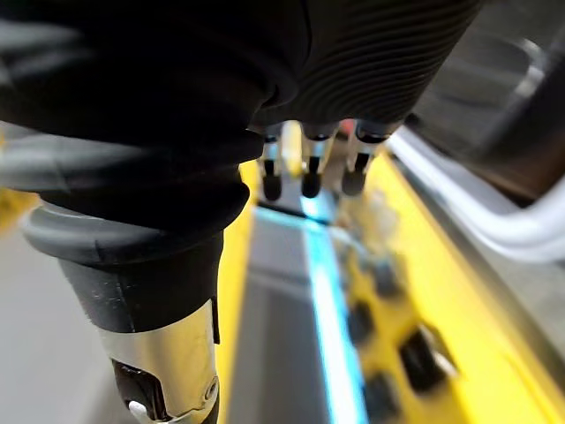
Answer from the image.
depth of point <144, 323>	6.8 cm
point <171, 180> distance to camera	5.0 cm
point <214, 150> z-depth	5.4 cm
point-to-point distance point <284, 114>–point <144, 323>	7.1 cm
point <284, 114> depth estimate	8.3 cm
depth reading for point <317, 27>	5.1 cm
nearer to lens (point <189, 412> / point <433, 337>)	point <189, 412>
